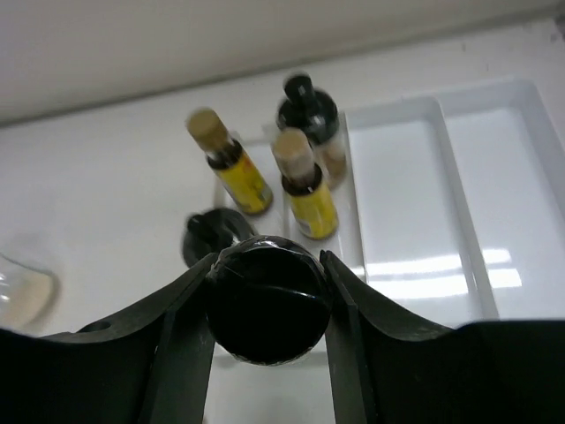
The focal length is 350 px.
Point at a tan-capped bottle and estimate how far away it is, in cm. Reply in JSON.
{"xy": [305, 185], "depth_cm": 28.6}
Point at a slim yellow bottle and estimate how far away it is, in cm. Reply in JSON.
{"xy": [228, 159], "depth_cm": 31.7}
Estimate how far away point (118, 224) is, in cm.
45.4
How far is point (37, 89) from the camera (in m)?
0.558
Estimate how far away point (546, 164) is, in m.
0.359
